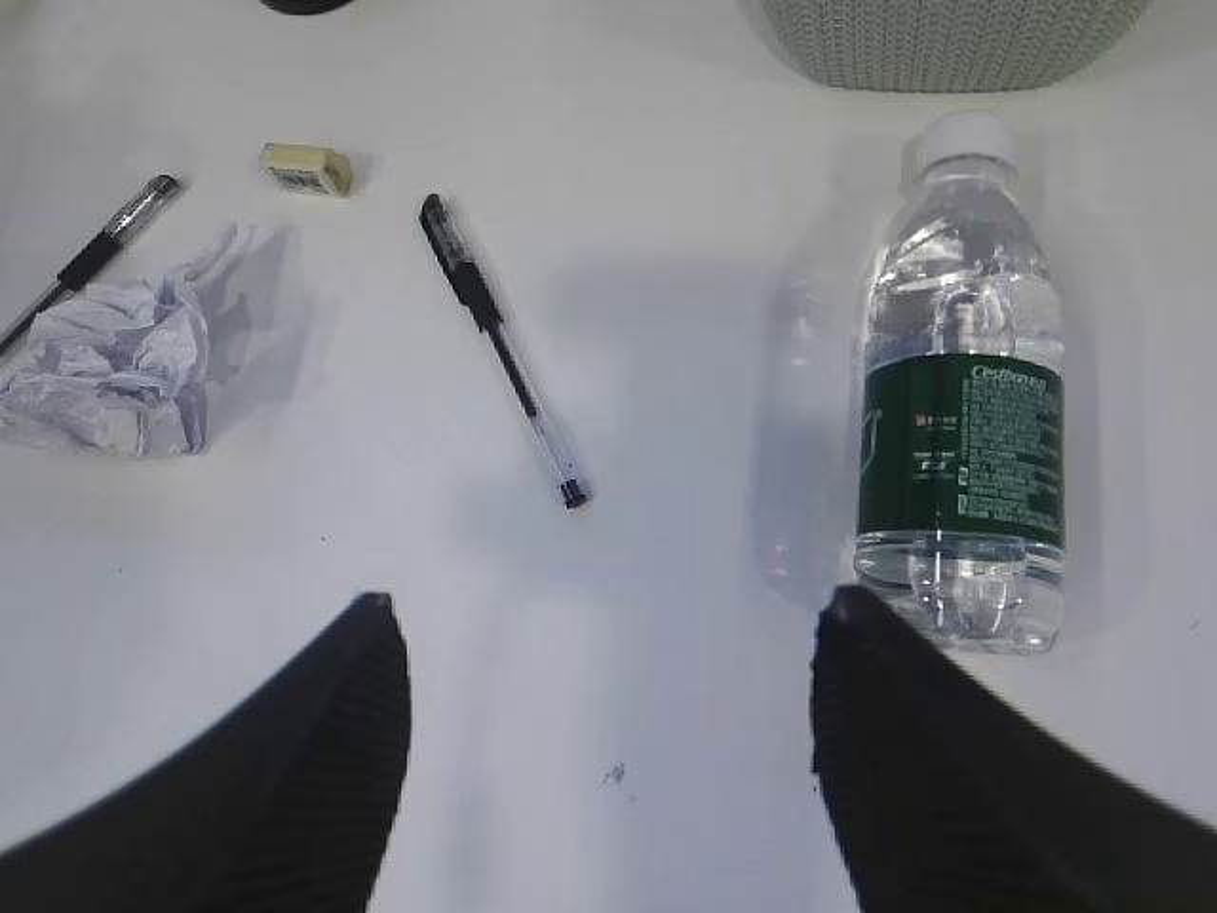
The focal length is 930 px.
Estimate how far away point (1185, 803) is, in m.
0.286
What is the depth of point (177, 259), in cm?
42.9
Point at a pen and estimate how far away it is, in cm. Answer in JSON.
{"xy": [466, 280], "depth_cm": 38.5}
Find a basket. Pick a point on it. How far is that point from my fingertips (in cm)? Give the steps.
Where the fingertips would meet: at (602, 617), depth: about 12.1 cm
Basket: at (888, 46), depth: about 33.9 cm
Ahead = object depth - fingertip depth = 33.9 - 12.1 = 21.8 cm
Right of the fingertips: about 10.1 cm
Down from the fingertips: about -16.0 cm
Straight-line distance = sqrt(ahead^2 + right^2 + down^2) = sqrt(21.8^2 + 10.1^2 + (-16.0)^2) = 28.9 cm
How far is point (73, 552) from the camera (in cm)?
39.7
